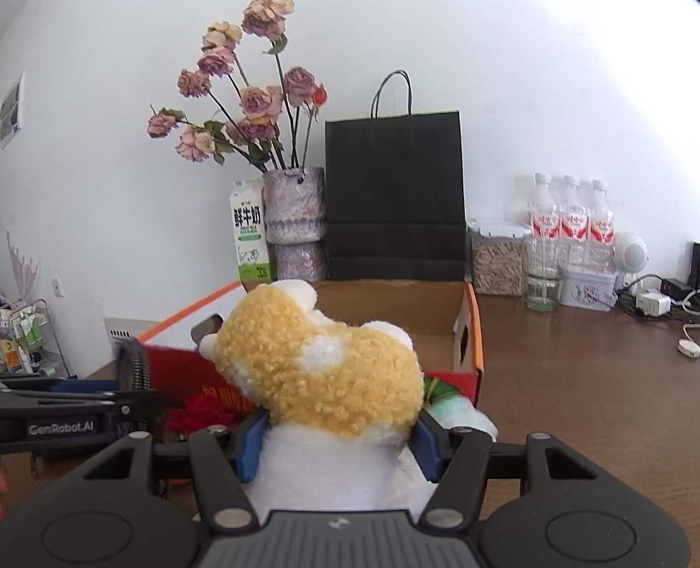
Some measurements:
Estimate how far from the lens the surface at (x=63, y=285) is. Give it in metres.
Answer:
1.214 m.
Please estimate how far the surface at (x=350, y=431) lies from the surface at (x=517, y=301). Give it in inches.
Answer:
22.1 in.
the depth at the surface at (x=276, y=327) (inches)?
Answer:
5.2 in.
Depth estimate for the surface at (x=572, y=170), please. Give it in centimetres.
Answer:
59.9 cm.
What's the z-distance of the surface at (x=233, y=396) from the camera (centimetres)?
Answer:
29.8 cm.
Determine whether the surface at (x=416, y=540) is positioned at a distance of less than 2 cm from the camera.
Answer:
Nope.
